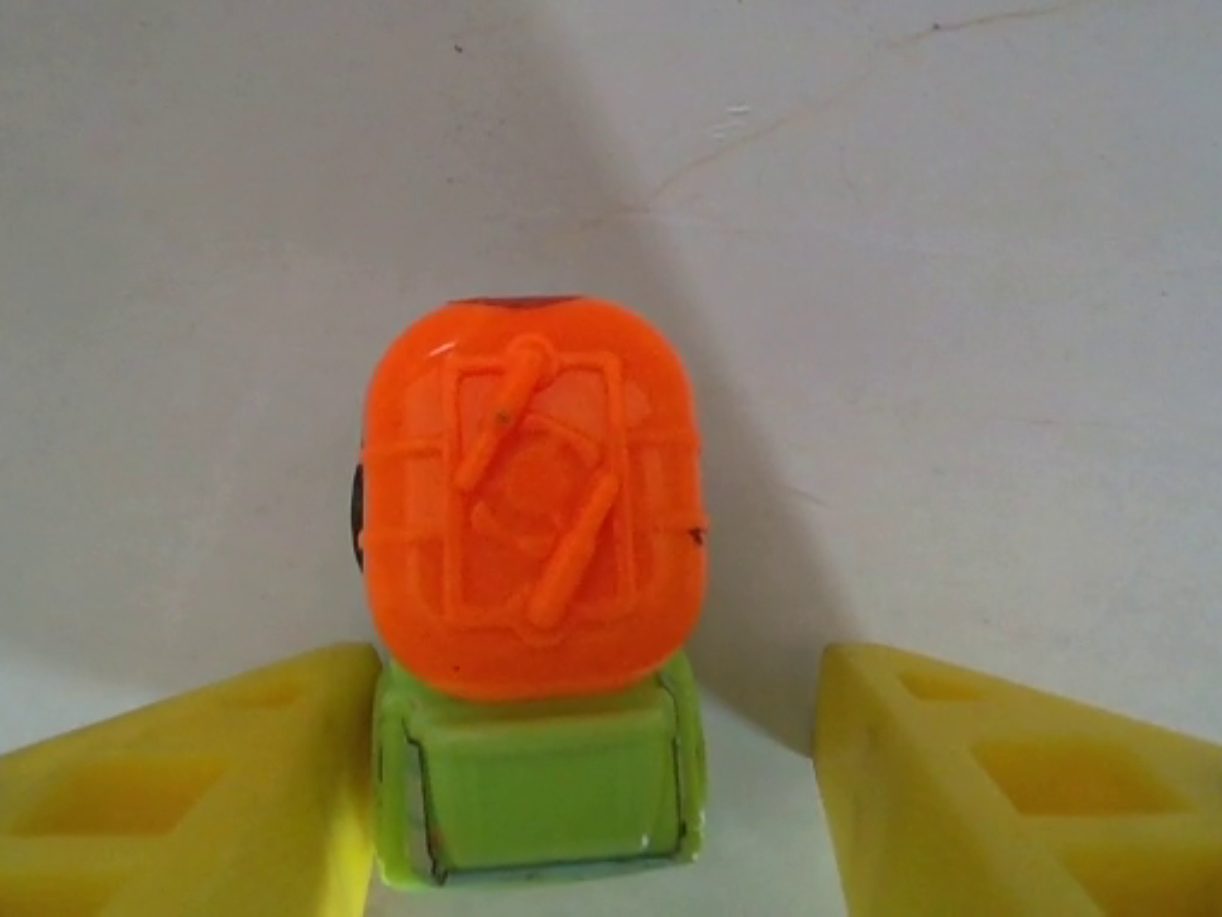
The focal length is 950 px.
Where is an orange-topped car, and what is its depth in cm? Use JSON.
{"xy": [532, 518], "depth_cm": 6.5}
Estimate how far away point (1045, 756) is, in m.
0.071
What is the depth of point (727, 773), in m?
0.095
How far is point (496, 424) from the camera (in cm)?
6.6
